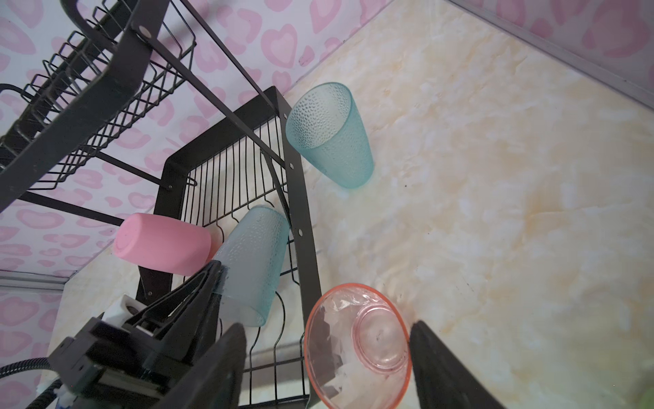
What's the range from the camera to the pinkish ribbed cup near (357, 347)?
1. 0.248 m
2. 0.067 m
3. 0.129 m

1

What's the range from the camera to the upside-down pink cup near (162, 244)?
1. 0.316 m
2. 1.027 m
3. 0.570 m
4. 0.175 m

1

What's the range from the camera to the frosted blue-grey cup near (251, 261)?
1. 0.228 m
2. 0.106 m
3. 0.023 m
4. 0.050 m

1

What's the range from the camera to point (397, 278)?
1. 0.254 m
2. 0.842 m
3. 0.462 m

1

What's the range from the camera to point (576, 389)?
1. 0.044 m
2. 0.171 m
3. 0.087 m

2

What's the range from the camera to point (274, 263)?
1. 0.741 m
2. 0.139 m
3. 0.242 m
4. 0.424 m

3

